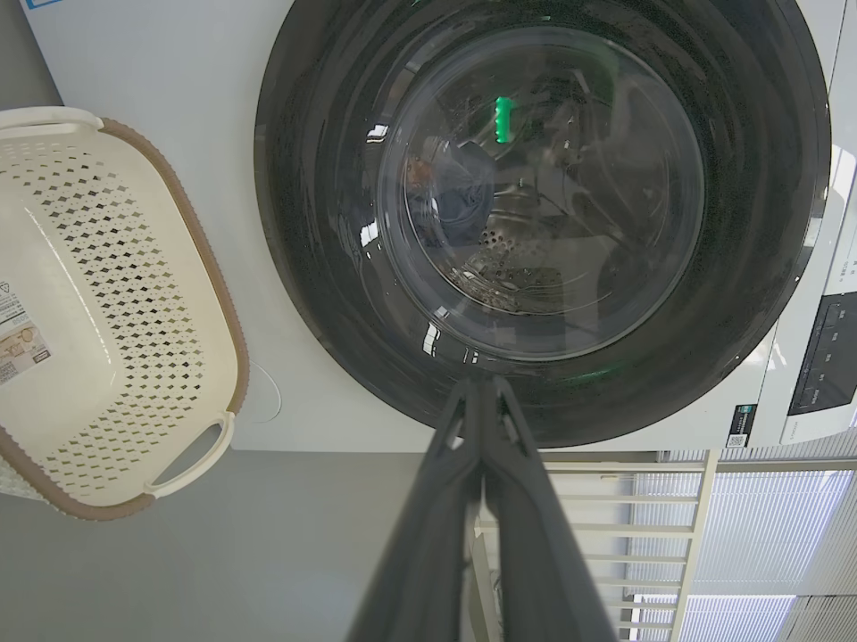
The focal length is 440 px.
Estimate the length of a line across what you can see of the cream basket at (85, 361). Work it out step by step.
True size ≈ 28.1 cm
Endpoints: (85, 112), (85, 518)
Size in the image = 518 - 112 = 406 px
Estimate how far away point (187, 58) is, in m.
0.347
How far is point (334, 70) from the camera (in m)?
0.314
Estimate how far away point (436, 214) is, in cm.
42.0
